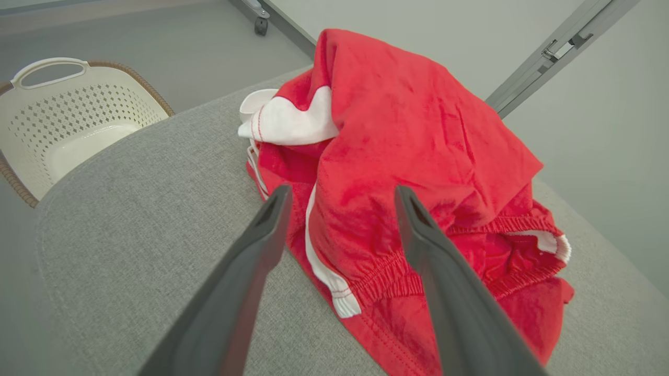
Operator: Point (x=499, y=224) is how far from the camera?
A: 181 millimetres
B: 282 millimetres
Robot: A
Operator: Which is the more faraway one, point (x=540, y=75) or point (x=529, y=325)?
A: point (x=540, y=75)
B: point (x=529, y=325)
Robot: A
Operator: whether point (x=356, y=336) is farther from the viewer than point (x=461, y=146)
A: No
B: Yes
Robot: A
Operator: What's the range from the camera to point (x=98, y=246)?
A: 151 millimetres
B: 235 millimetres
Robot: A
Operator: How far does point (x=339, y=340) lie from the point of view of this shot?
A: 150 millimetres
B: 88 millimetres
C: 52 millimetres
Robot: A
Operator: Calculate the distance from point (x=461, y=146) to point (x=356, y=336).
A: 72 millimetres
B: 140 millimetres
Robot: B
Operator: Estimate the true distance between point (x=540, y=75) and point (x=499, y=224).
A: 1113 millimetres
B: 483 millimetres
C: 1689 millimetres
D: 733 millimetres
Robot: B
